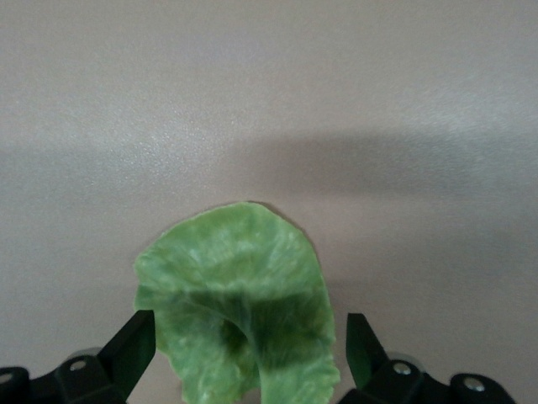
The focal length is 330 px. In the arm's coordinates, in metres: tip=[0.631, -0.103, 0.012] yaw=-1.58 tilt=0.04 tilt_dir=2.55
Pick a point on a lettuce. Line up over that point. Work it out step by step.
Lettuce: at (232, 282)
Spot straight below the gripper: (251, 329)
Error right in the image: about -0.009 m
Error up in the image: about 0.022 m
Image right, in the arm's axes = (cos(yaw), sin(yaw)) = (cos(-1.58), sin(-1.58)) = (-0.009, -1.000)
Image up, in the arm's axes = (-sin(yaw), cos(yaw)) = (1.000, -0.009)
Move = error right * image right + error up * image up = -0.009 * (-0.009, -1.000) + 0.022 * (1.000, -0.009) = (0.022, 0.009) m
Target = tip + move = (0.631, -0.103) + (0.022, 0.009) = (0.653, -0.094) m
Length of the move = sqrt(0.022^2 + 0.009^2) = 0.024 m
Already lined up (within 0.02 m)? 0.024 >= 0.02, so no
